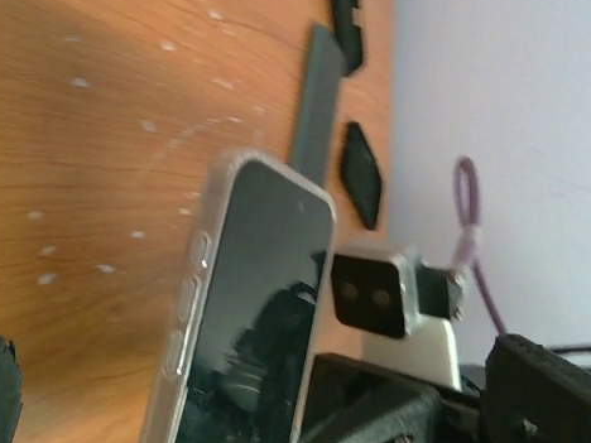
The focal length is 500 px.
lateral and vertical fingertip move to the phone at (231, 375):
5 mm left / 45 mm down
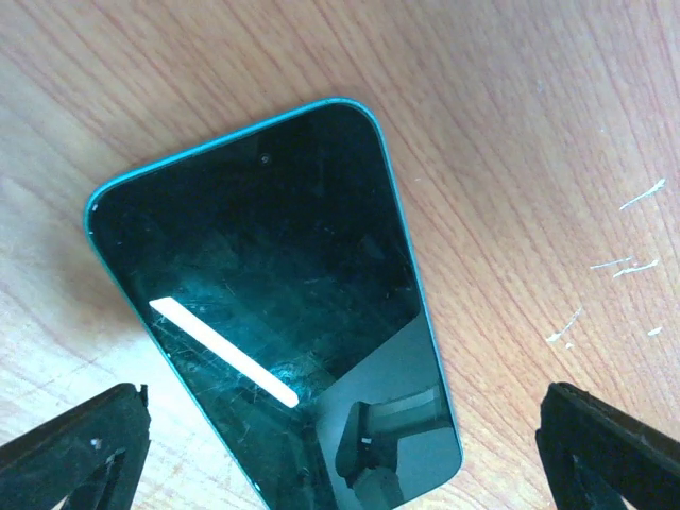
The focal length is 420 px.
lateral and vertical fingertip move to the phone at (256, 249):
21 mm left / 30 mm up
